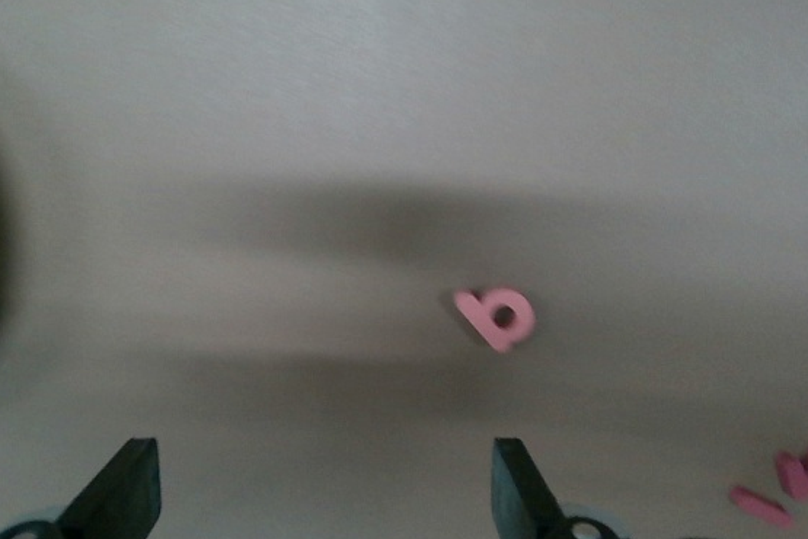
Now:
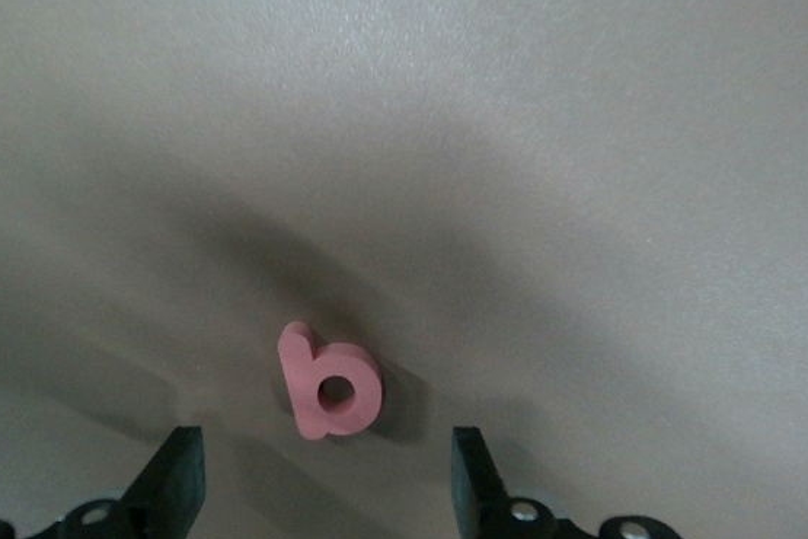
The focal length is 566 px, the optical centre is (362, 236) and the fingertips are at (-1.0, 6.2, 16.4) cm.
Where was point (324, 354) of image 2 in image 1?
[487, 297]
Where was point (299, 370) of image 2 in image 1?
[475, 313]
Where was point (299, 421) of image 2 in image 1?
[488, 339]
